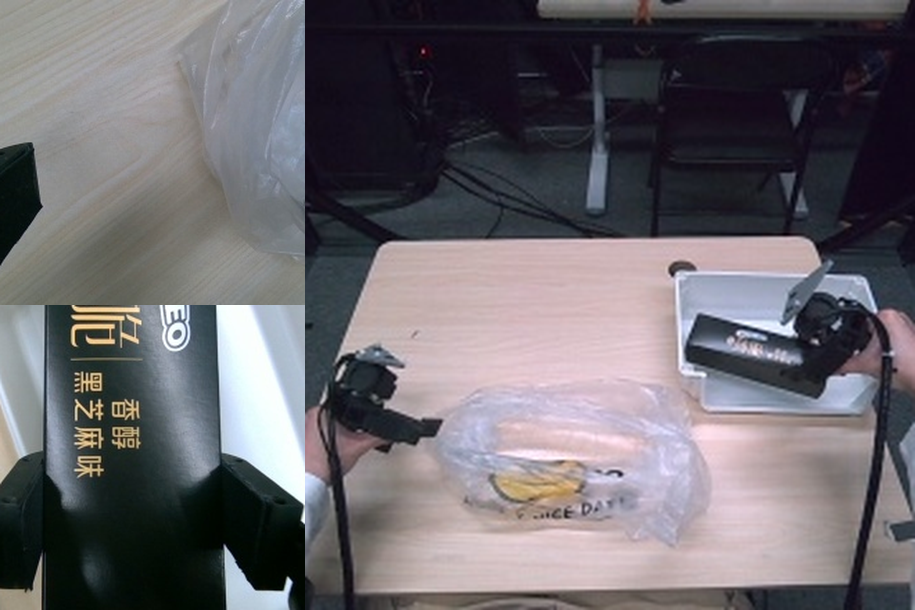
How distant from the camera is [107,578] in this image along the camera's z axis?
0.09 metres

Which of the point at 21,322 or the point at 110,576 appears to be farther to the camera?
the point at 21,322

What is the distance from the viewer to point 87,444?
87mm

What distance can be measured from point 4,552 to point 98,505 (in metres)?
0.03

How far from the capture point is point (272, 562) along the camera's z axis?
8.0cm

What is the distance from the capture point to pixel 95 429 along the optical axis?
8.8cm

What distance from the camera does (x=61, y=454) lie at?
86 mm

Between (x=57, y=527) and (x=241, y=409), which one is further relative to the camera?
(x=241, y=409)

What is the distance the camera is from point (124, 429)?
0.294 feet

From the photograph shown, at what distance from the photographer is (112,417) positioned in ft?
0.29

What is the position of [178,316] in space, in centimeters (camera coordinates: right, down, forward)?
(0.8, -4.3, 9.5)

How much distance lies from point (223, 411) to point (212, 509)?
5.21 inches

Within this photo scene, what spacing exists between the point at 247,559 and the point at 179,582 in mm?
21

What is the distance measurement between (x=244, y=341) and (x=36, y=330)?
14.0 centimetres

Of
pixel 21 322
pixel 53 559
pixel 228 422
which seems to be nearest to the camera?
pixel 53 559

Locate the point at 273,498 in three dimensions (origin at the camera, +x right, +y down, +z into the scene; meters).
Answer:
(0.029, 0.010, 0.078)

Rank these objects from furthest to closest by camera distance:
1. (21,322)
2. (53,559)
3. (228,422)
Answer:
(228,422)
(21,322)
(53,559)

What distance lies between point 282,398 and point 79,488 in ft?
0.61

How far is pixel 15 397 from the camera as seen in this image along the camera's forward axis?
174 millimetres

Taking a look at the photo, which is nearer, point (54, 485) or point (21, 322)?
point (54, 485)

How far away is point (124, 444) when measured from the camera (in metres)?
0.09

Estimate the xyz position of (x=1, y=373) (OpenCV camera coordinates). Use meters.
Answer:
(-0.092, -0.052, 0.172)

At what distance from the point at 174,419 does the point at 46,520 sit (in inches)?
1.90
